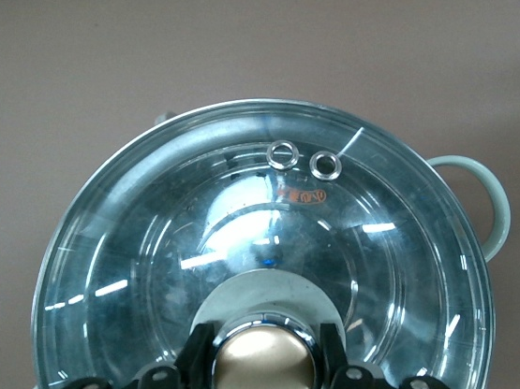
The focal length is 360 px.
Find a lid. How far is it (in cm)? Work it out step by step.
Pixel: (234, 188)
Endpoints: (50, 244), (482, 256)
Size in pixels = √((482 − 50)² + (256 − 244)²) = 432 px
True size ≈ 23.2 cm
Depth = focal length × true size ÷ size in pixels = 360 × 23.2 ÷ 432 = 19.3 cm
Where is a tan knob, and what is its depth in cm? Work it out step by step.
Pixel: (263, 379)
Endpoints: (214, 375), (314, 375)
Size in pixels = 314 − 214 = 100 px
True size ≈ 3.9 cm
Depth = focal length × true size ÷ size in pixels = 360 × 3.9 ÷ 100 = 14.0 cm
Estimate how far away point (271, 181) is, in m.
0.20
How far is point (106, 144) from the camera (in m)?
0.32
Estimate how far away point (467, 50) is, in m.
0.34
